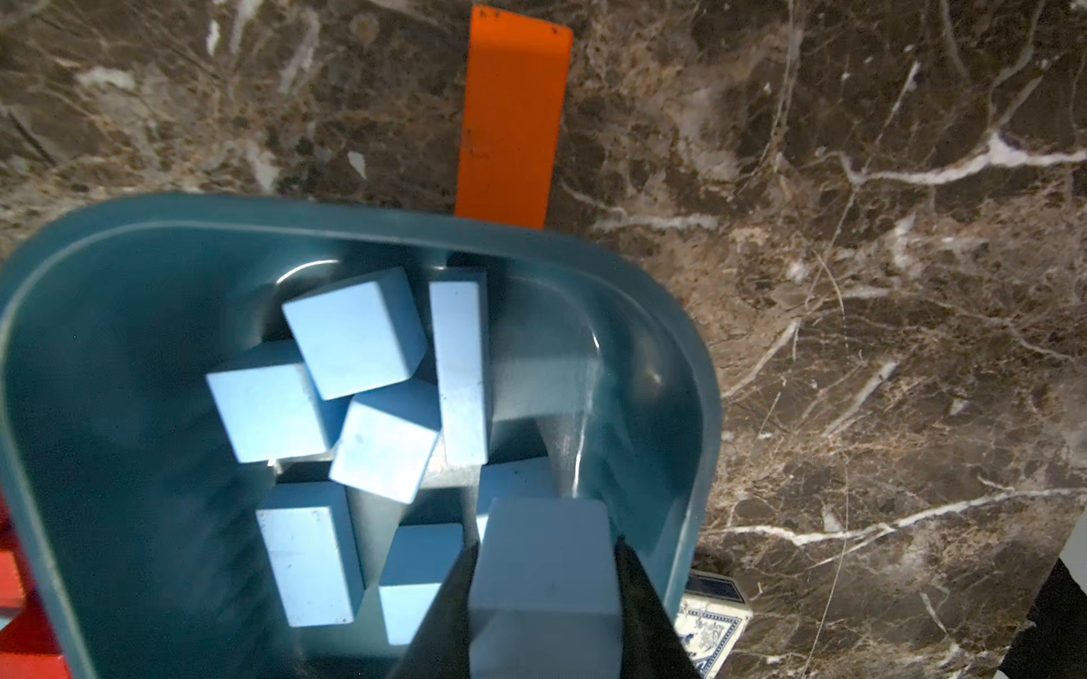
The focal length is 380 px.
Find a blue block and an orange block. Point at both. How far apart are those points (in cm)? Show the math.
Blue block: pixel (356, 326), depth: about 11.3 cm
Orange block: pixel (518, 48), depth: about 11.0 cm
Gap in the image plane: about 8.9 cm
Depth gap = 11.3 - 11.0 = 0.3 cm
Straight-line distance = sqrt(gap in the image plane^2 + depth gap^2) = sqrt(8.9^2 + 0.3^2) = 8.9 cm
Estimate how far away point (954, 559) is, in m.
0.214
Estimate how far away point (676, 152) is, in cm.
13.5
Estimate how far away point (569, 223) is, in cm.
14.0
